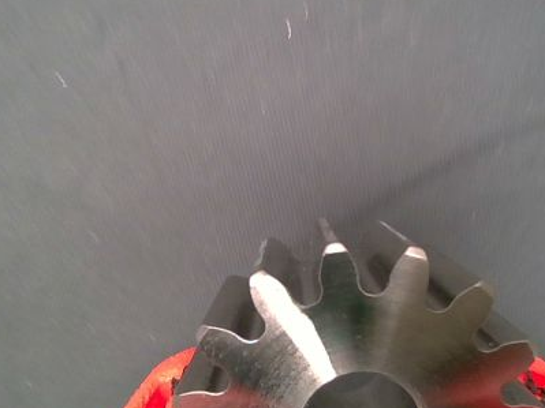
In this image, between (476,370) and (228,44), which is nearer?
(476,370)

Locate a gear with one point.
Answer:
(364, 395)

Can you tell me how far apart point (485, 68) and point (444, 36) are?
0.01 meters

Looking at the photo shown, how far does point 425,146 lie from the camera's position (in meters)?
0.14

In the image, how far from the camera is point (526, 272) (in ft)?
0.48

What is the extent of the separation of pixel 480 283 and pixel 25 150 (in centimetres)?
11.3

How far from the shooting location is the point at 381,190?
0.14m

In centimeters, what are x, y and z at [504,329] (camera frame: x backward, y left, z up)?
(-7.0, -3.2, -1.7)

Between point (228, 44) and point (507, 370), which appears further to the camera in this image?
point (228, 44)

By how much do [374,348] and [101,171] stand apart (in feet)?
0.31

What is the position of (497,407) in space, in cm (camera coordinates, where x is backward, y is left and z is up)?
(-6.7, -3.0, -2.7)

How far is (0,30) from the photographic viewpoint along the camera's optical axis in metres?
0.13

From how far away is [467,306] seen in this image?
6.6cm

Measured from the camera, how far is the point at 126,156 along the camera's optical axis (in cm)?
13.6

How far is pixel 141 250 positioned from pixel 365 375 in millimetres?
83

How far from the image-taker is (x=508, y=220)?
14.3 centimetres

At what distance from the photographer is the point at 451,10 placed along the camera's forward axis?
13.5cm
